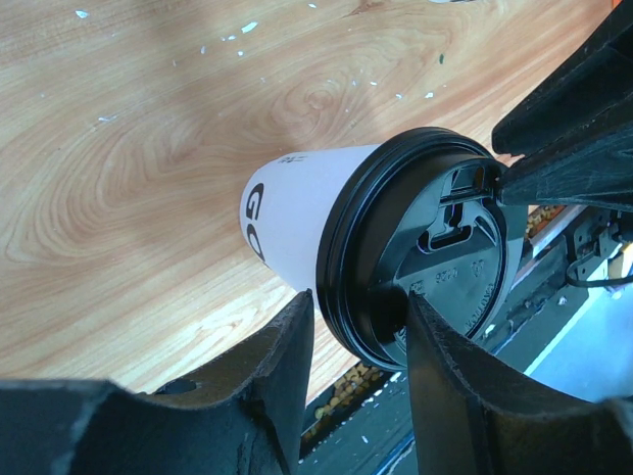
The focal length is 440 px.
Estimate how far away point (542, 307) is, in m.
0.430
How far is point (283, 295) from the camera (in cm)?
25.6
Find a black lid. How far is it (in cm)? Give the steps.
Position in the image: (423, 237)
Opposite edges: (371, 363), (467, 138)
Apparent span = √((467 − 371)² + (363 − 138)²) = 245 px
True span ≈ 8.2 cm
Distance = focal length × true span ÷ apparent span = 440 × 8.2 ÷ 245 = 14.7 cm
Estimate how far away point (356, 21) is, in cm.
24.6
